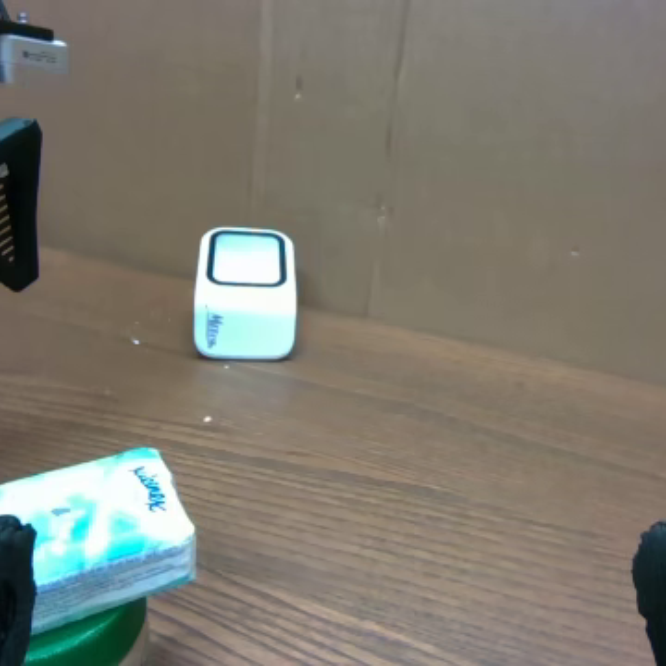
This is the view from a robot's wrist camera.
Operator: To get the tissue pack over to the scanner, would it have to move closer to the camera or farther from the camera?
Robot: farther
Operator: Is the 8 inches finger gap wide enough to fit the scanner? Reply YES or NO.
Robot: YES
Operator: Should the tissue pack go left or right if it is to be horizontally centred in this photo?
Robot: right
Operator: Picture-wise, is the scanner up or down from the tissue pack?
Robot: up
